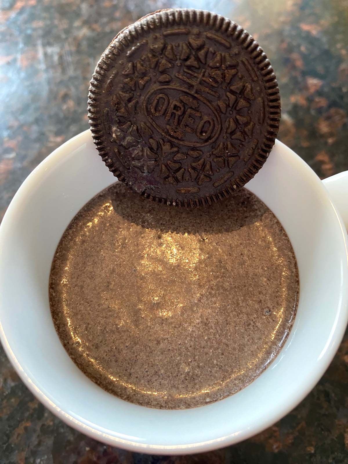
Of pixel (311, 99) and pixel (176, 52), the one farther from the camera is pixel (311, 99).
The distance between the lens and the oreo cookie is 108 millimetres.
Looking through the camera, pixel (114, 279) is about 124 millimetres away.
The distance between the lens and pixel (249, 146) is 113 millimetres.
